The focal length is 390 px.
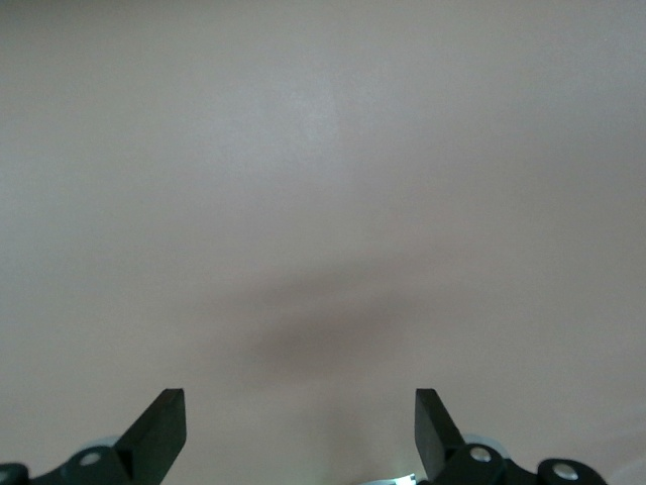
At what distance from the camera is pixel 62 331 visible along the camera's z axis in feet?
2.040

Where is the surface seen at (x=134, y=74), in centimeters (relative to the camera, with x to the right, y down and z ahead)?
(-27.4, -24.7, 55.6)

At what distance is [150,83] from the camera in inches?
22.01

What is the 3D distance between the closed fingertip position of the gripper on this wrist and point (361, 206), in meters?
0.461

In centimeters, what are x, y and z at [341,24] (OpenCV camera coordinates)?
(2.2, -31.6, 55.4)

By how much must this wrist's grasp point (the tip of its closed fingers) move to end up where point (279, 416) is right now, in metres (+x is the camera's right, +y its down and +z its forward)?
(-0.070, 0.226, 0.498)

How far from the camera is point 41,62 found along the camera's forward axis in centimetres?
54.8

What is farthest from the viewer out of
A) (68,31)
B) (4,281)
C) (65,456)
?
(65,456)

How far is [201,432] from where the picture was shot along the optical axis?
0.662 metres

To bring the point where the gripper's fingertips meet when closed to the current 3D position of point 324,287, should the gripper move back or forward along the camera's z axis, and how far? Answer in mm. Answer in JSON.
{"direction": "forward", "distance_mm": 460}

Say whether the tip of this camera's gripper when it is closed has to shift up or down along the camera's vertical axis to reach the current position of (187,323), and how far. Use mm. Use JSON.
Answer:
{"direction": "down", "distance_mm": 61}

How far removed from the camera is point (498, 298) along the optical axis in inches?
25.12

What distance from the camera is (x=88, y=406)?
2.120 ft

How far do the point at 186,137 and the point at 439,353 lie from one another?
0.526 meters

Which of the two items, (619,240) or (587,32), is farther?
(619,240)

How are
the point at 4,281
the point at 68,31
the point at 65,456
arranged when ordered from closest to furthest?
the point at 68,31 → the point at 4,281 → the point at 65,456

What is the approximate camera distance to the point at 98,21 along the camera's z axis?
54.2 cm

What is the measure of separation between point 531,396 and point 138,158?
751mm

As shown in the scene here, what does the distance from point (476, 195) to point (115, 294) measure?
588mm

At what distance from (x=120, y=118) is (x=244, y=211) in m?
0.223

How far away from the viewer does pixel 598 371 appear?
668 mm

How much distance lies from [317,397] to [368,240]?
0.279 metres

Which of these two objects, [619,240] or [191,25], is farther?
[619,240]

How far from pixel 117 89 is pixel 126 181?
13.1 centimetres

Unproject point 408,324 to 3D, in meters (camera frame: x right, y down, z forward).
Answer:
(0.135, 0.128, 0.641)

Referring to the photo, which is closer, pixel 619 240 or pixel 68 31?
pixel 68 31

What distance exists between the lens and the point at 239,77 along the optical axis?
56.2 cm
